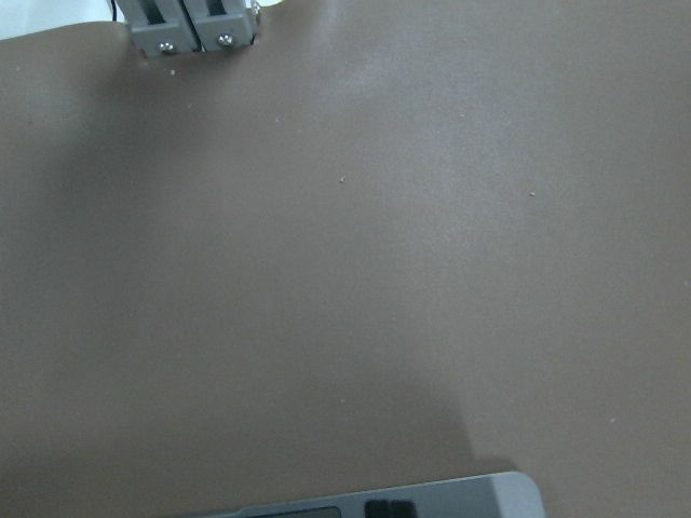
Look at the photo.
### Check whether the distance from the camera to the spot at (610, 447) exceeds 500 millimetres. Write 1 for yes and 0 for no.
0

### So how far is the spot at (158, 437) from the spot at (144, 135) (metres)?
0.160 metres

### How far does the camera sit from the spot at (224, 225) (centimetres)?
25.9 centimetres

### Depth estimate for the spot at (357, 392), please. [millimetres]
233 millimetres

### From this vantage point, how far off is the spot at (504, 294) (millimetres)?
245 millimetres

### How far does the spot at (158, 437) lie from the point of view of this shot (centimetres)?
22.9 centimetres

